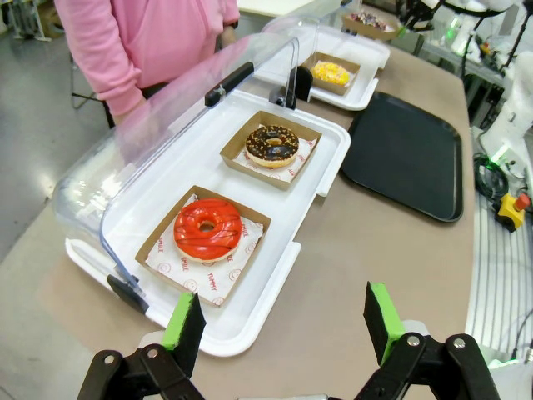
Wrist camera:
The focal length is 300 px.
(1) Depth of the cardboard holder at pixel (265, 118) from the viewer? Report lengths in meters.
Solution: Around 0.554 m.
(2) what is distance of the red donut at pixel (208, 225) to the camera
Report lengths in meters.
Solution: Around 0.400 m.
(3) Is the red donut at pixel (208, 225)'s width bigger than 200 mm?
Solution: Nope.
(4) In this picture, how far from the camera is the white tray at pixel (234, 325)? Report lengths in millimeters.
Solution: Around 355 mm.
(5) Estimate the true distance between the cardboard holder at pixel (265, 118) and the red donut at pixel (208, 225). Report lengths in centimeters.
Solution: Around 26.1 cm.
